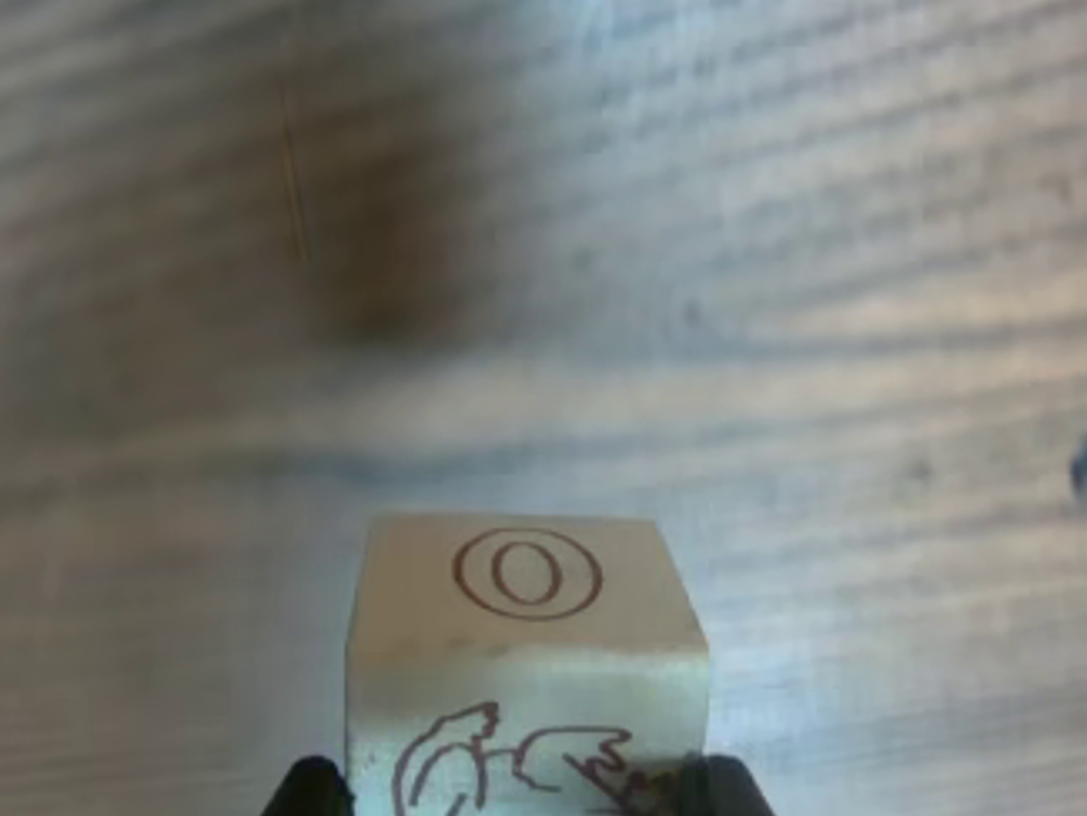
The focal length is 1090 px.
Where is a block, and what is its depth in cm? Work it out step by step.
Pixel: (530, 657)
Endpoints: (349, 727), (704, 727)
Size in the image = 704 - 349 = 355 px
True size ≈ 2.9 cm
Distance = focal length × true size / size in the image = 1090 × 2.9 / 355 = 8.9 cm
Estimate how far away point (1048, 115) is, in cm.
15.1
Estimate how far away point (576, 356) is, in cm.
15.9
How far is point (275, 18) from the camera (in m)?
0.141
